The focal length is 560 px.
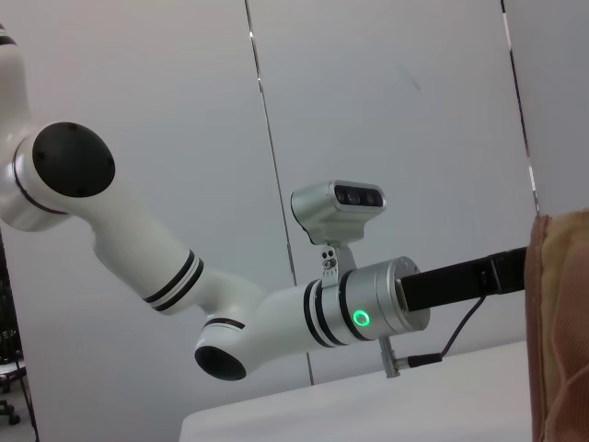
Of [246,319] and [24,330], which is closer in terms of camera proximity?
[246,319]

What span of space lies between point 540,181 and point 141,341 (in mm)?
653

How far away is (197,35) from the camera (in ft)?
2.697

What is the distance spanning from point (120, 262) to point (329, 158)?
0.441 m

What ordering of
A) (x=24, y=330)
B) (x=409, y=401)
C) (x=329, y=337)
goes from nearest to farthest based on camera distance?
(x=329, y=337), (x=409, y=401), (x=24, y=330)

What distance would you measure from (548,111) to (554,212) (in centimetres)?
15.6

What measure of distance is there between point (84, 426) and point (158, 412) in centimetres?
10.0

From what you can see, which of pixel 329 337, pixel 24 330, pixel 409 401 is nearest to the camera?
pixel 329 337

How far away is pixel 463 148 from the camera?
87.5 centimetres

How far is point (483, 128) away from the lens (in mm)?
881

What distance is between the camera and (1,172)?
0.440 meters

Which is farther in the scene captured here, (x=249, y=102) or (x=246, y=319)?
(x=249, y=102)

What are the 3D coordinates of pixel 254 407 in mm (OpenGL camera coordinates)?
(-62, -249, -754)

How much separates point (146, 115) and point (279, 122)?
19.2 centimetres

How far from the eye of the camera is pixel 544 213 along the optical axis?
0.886 metres

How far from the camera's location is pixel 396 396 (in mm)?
705

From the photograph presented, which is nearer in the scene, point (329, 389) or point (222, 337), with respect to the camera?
point (222, 337)

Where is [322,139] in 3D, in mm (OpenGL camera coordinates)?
(33, 125, -843)

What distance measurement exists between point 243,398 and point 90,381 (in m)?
0.213

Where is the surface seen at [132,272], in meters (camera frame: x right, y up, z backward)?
(-0.142, -0.042, -0.474)

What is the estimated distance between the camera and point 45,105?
786 millimetres

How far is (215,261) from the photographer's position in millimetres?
813

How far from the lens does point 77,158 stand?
436 mm
